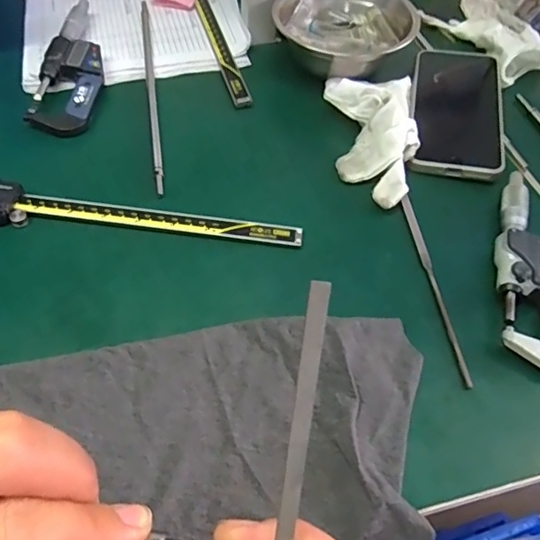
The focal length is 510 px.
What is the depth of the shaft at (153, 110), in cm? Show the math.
Edges: (143, 1), (160, 196)
True size ≈ 18.1 cm
Apparent size = √((160 − 143)² + (196 − 1)²) = 196 px
Depth = focal length × true size / apparent size = 510 × 18.1 / 196 = 47.1 cm
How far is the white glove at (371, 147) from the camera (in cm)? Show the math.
Edges: (365, 81), (384, 209)
True size ≈ 10.4 cm
Apparent size = √((384 − 365)² + (209 − 81)²) = 129 px
Depth = focal length × true size / apparent size = 510 × 10.4 / 129 = 41.1 cm
